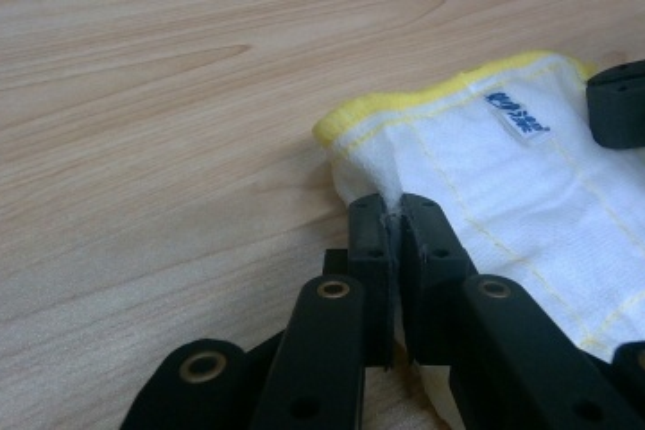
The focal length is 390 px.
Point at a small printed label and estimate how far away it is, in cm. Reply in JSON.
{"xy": [511, 110], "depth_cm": 13.3}
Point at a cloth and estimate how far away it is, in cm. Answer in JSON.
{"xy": [588, 219], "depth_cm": 11.3}
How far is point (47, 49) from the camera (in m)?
0.128
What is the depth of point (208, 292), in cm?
10.0
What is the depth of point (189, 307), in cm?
9.8
